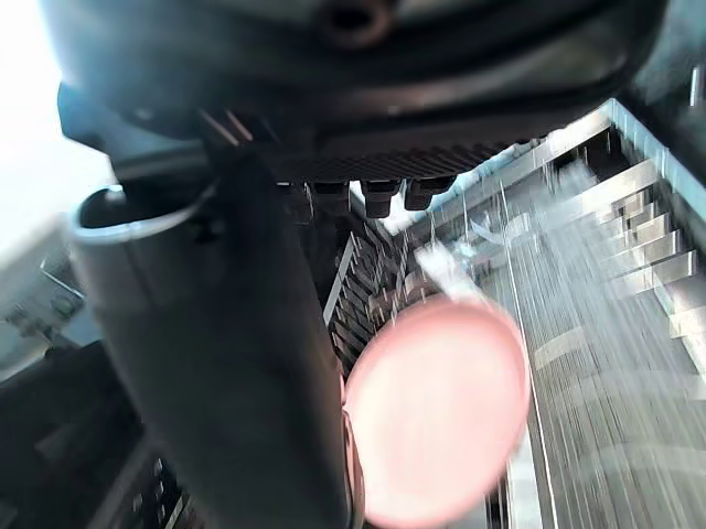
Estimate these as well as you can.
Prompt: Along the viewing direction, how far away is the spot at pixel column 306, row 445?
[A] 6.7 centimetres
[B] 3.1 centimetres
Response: [A] 6.7 centimetres

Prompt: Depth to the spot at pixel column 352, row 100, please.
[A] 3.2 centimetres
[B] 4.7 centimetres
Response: [B] 4.7 centimetres

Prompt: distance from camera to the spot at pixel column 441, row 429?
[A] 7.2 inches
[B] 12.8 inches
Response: [B] 12.8 inches

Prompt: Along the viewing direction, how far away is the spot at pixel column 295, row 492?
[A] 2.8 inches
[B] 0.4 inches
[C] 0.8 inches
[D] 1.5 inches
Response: [A] 2.8 inches

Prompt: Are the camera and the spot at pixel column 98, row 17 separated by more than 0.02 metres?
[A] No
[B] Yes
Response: [B] Yes

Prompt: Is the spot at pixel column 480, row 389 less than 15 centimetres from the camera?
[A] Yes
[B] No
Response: [B] No

